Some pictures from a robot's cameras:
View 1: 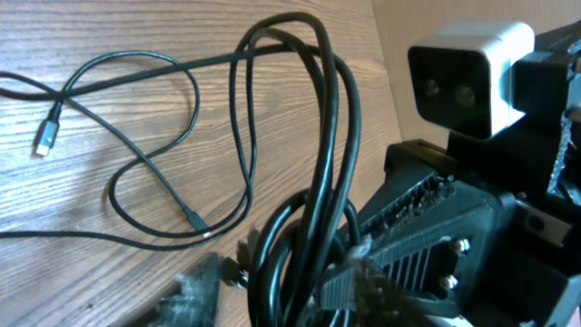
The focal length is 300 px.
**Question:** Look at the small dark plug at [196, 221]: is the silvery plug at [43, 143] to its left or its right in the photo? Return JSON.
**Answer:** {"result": "left"}

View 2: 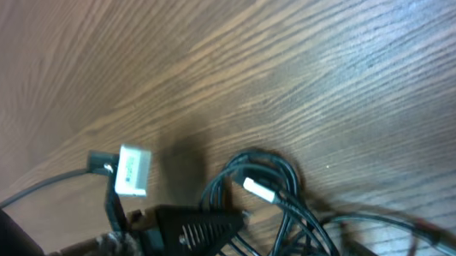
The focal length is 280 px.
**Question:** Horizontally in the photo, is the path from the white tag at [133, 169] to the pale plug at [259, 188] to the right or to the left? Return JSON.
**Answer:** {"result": "right"}

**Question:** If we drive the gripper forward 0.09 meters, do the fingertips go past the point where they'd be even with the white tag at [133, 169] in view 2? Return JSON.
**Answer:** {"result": false}

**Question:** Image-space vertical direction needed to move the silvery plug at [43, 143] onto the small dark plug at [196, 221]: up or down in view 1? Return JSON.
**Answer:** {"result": "down"}

